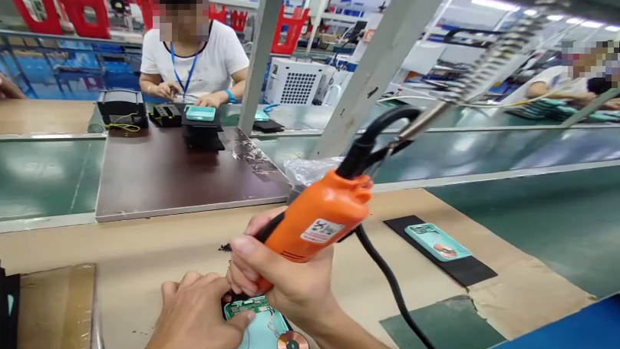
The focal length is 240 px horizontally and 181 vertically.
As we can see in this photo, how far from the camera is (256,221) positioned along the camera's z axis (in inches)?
7.24

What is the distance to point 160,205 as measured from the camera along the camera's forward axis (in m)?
1.745

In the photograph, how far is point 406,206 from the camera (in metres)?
0.666

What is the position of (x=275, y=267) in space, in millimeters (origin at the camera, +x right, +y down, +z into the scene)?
(-22, 85, 155)

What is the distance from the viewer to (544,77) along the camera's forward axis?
124.64 inches

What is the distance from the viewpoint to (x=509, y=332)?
403 millimetres

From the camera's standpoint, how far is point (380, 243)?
1.673ft

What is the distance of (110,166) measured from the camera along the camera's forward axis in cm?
129.6

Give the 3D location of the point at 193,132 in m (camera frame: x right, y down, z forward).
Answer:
(-0.311, -0.156, 0.645)

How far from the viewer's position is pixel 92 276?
0.240 m

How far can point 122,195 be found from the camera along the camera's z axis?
1.360m

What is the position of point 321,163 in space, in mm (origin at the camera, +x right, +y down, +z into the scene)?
(18, -25, 502)
